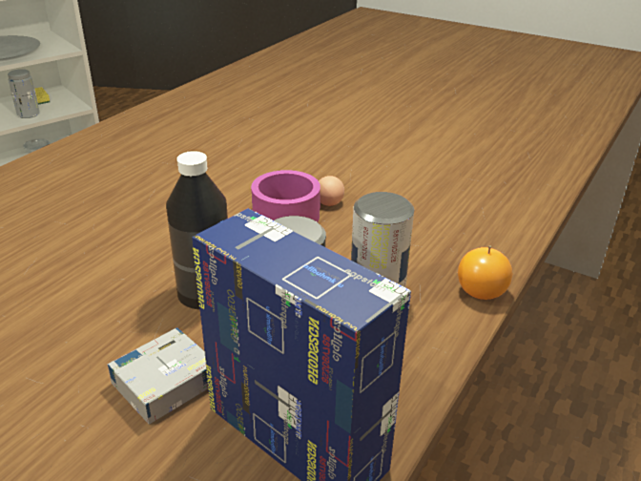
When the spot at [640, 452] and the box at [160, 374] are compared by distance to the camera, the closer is the box at [160, 374].
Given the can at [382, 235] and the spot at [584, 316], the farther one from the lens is the spot at [584, 316].
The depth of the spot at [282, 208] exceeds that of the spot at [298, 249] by 36.1 cm.
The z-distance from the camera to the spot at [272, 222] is 54.1 cm.
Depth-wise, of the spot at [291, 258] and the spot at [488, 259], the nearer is the spot at [291, 258].
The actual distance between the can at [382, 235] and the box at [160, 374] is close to 26.8 cm.
